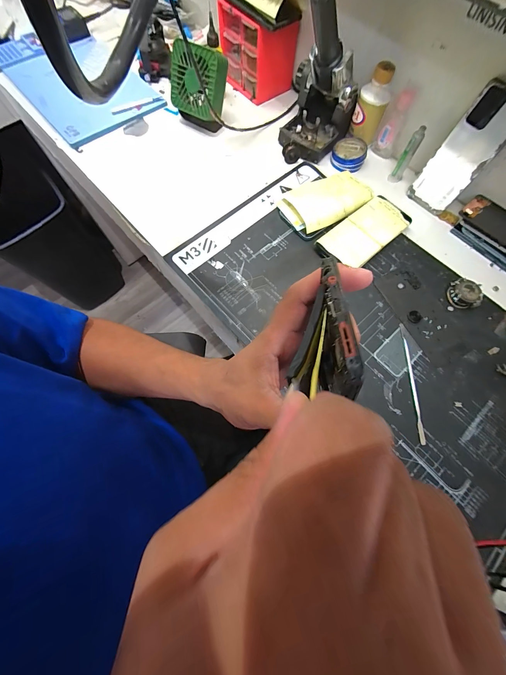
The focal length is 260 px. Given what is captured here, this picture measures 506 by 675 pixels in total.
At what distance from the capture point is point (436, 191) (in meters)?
0.45

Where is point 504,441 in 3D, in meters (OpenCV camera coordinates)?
(0.322, 0.133, 0.338)

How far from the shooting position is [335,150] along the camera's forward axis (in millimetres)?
506

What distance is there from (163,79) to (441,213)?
25.33 inches

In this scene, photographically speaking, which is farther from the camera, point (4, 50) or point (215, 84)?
point (4, 50)

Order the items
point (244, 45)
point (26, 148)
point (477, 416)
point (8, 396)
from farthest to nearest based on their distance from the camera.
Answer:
point (26, 148)
point (244, 45)
point (477, 416)
point (8, 396)

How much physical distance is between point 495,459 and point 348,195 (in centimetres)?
44.4

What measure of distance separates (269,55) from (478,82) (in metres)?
0.37

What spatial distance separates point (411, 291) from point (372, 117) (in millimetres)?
342

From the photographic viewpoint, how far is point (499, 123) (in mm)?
364

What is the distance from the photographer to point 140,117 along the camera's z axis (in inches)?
21.22

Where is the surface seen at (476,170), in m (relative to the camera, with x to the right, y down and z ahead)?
(0.341, -0.255, 0.402)

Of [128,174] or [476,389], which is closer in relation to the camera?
[476,389]

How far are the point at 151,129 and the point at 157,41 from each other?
185mm

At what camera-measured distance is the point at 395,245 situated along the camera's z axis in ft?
1.45

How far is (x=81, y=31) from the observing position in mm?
619

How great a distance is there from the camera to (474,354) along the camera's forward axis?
0.38 m

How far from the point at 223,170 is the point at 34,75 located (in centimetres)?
44.3

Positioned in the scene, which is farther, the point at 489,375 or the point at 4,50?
the point at 4,50

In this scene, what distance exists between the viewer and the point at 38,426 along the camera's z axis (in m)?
0.18

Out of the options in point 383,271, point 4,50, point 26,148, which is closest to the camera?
point 383,271

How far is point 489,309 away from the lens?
0.40 metres

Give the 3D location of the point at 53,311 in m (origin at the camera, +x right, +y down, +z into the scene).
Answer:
(-0.219, -0.029, 0.290)
